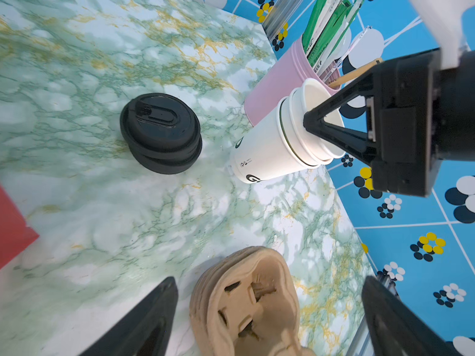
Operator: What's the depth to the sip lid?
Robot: It's 0.240 meters away.
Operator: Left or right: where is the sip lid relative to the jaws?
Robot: left
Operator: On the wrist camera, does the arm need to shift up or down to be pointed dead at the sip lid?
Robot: In the picture, up.
